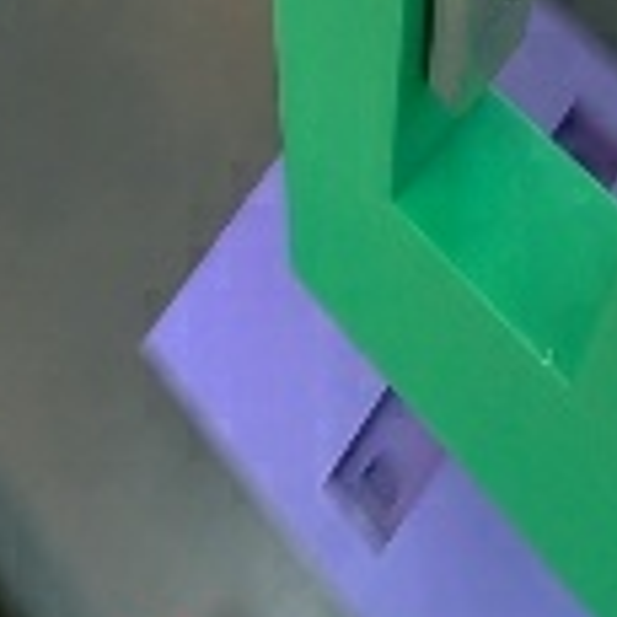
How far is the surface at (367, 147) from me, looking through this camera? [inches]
5.9
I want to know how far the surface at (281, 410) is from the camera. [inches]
15.3
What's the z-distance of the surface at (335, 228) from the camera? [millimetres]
176
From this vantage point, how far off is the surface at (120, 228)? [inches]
18.8
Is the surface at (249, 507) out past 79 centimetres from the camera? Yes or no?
No
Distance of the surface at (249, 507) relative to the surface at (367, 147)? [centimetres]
30.6
